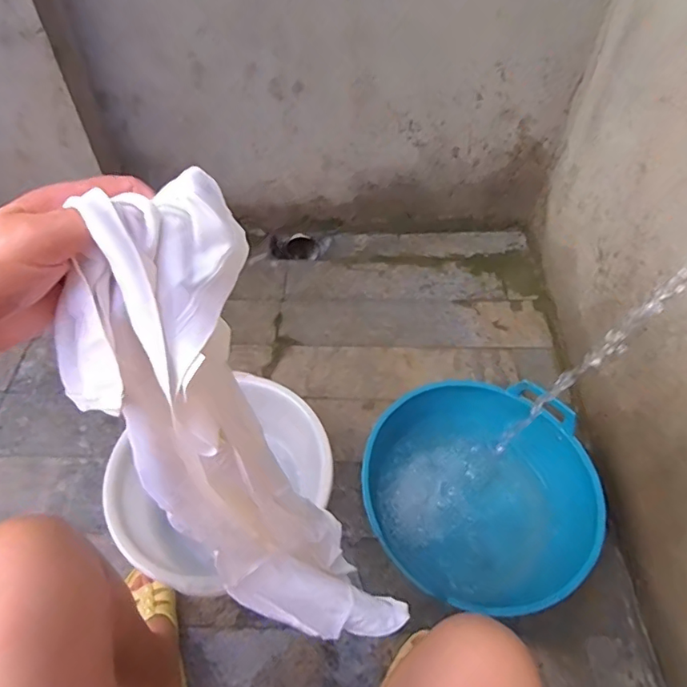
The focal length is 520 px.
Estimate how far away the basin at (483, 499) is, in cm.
91.4
